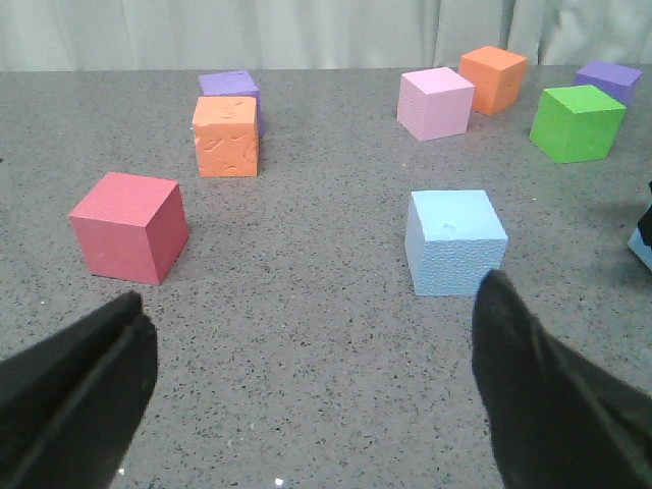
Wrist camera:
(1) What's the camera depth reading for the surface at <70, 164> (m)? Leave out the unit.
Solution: 0.536
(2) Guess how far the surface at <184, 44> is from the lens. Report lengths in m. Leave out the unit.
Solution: 0.724
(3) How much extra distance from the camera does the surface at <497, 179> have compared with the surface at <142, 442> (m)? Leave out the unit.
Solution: 0.225
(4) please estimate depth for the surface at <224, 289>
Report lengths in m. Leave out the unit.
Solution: 0.395
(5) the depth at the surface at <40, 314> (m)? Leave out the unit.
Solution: 0.374
